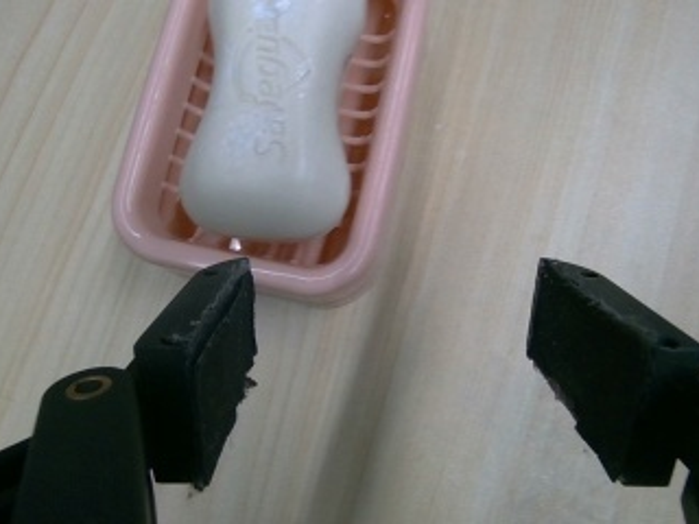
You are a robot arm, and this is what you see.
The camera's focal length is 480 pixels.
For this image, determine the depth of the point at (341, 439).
about 6.4 inches
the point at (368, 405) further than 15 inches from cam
no
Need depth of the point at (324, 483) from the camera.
about 6.4 inches
